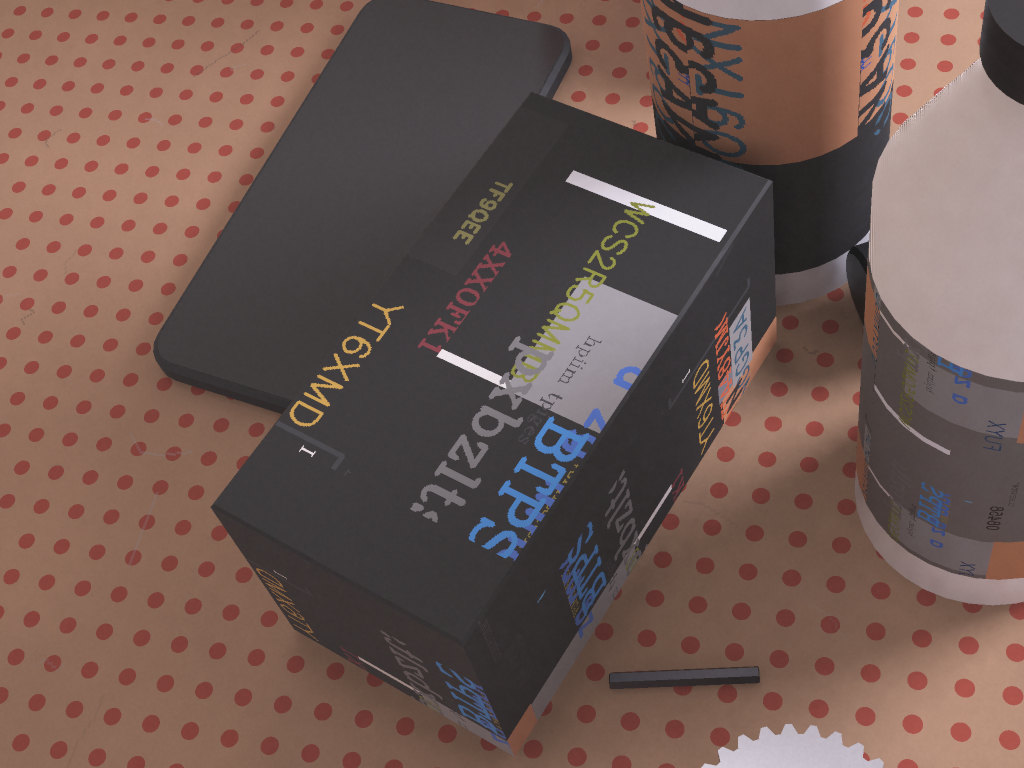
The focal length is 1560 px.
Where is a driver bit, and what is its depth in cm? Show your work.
Pixel: (684, 677)
Edges: (609, 680), (759, 674)
Span in the image = √((759 - 609)² + (680 - 674)²) = 150 px
Real span ≈ 3.7 cm
Depth = focal length · real span / span in the image = 1560 · 3.7 / 150 = 38.5 cm
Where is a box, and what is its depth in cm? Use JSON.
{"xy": [513, 414], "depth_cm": 35.2}
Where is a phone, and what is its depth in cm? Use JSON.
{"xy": [352, 190], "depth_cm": 47.8}
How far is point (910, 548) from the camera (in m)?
0.377
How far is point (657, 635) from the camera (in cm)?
39.4
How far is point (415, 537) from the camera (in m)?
0.339
